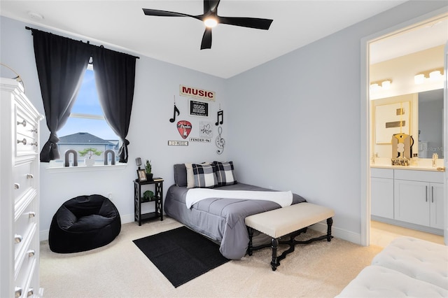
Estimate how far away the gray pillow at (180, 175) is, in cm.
379.9
